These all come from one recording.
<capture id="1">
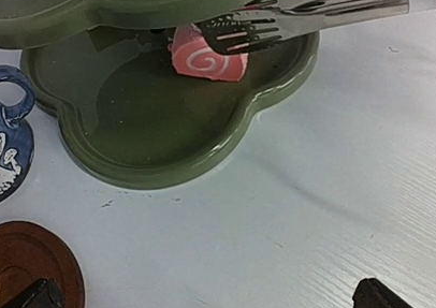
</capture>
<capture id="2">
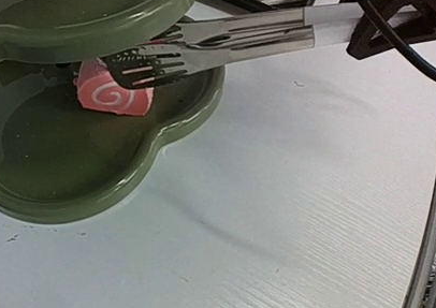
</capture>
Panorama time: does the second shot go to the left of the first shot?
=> no
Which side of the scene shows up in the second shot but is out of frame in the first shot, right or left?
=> right
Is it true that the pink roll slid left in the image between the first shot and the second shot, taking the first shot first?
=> yes
